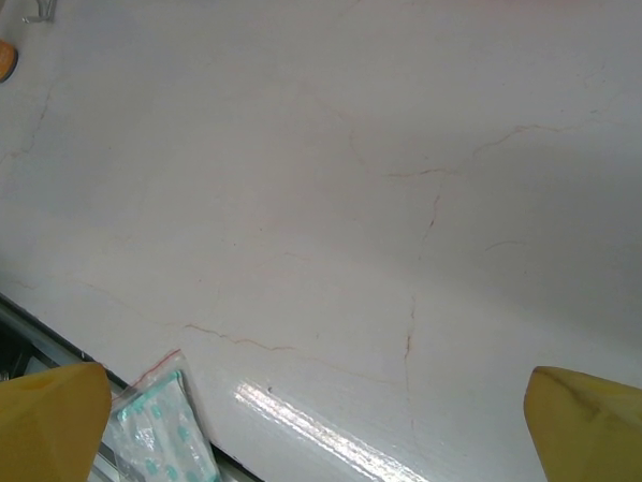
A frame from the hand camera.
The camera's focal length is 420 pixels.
depth difference (the spot at (327,20) farther than the spot at (82,399)) (centimeters) = 24.6
closer to camera (the spot at (203,261) vs the spot at (67,297)) = spot at (203,261)
the spot at (144,437) depth value (centimeters) = 31.8
